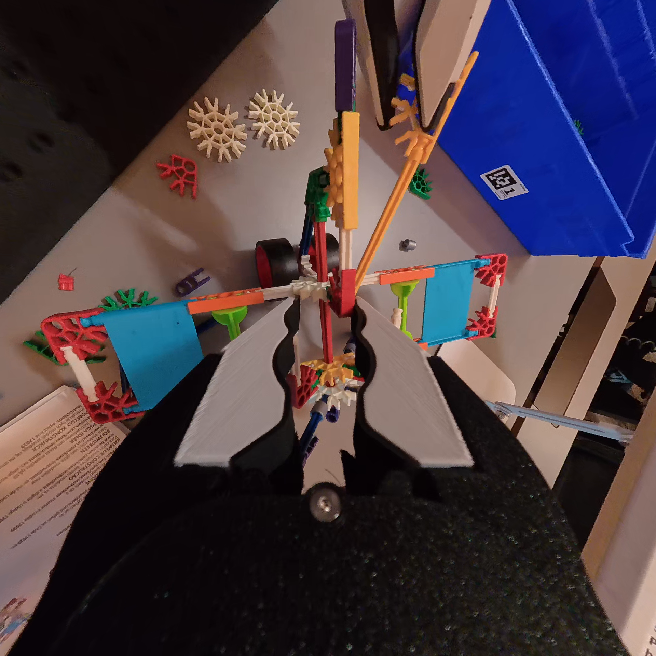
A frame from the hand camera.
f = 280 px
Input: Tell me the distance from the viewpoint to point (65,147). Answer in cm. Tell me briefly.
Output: From the viewpoint of this photo, point (65,147) is 14.6 cm away.
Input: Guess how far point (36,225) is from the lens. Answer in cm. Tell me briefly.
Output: Point (36,225) lies at roughly 14.6 cm from the camera.
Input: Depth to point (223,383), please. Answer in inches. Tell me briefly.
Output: Point (223,383) appears at a camera distance of 3.2 in.
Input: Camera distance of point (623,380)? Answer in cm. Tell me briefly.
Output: The range from the camera to point (623,380) is 156.7 cm.
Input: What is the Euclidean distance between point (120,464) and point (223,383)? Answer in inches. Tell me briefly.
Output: Measured in 3D, the distance from point (120,464) to point (223,383) is 1.2 in.
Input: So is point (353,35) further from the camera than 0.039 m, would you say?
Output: Yes
